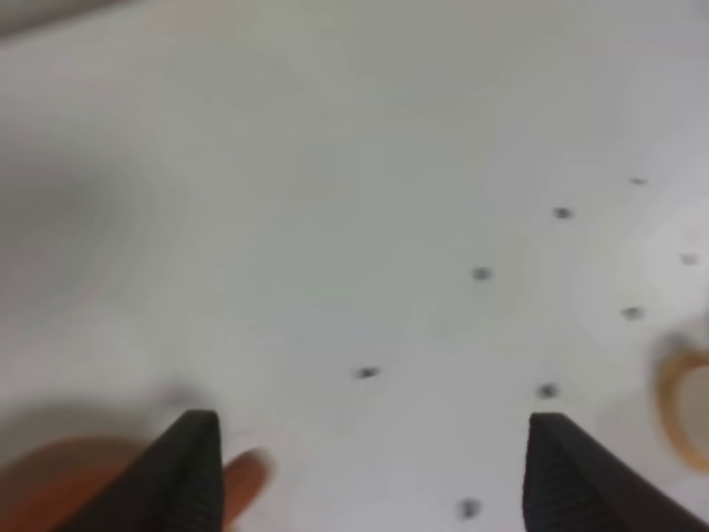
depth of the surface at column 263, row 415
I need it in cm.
It's about 25.0 cm away.

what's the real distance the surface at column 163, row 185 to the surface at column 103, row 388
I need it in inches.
They're about 3.1 in apart.

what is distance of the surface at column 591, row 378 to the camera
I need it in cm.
Around 32.1 cm.

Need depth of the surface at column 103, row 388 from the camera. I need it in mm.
The depth is 230 mm.

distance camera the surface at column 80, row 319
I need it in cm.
The surface at column 80, row 319 sits about 23.2 cm away.

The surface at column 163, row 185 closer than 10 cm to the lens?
no

